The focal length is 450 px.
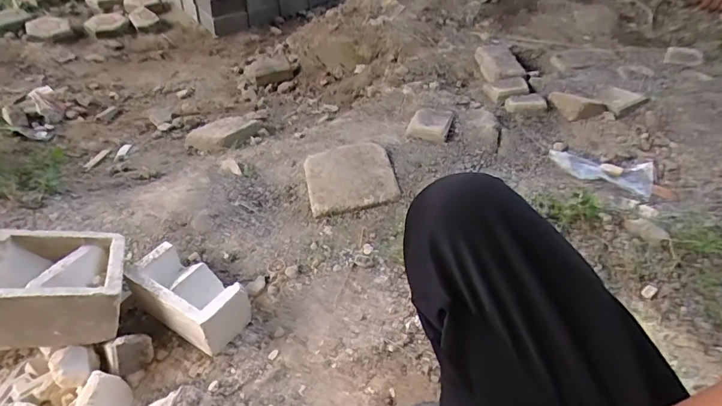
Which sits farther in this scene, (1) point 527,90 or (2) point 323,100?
(2) point 323,100

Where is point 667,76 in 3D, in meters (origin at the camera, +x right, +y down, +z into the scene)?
(0.995, -0.410, 1.455)

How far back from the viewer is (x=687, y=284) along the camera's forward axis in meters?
0.848

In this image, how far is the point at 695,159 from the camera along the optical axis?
44.62 inches

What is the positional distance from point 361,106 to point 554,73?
0.688 metres

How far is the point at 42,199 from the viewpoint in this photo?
3.572 ft

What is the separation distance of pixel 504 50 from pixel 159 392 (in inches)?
57.56

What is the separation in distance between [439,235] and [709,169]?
3.525 feet

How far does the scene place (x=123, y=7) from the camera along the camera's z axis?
232.6cm

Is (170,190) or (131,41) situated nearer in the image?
(170,190)

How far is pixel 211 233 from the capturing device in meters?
0.974

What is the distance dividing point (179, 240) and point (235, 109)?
938 mm

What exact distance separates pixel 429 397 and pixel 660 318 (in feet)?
1.504

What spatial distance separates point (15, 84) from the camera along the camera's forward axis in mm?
1961

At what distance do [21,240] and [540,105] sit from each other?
4.193ft

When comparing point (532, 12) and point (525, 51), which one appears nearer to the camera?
point (525, 51)

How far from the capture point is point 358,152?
105.2 centimetres

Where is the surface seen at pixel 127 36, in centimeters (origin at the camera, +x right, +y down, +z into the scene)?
(-116.1, -83.0, 222.5)

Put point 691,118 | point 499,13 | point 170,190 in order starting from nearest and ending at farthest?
point 170,190 → point 691,118 → point 499,13

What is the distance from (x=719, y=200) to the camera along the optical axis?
101.5 cm

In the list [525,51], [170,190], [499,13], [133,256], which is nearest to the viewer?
[133,256]

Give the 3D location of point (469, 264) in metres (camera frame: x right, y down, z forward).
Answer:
(0.091, 0.052, 0.377)

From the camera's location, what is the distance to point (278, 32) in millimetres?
2294
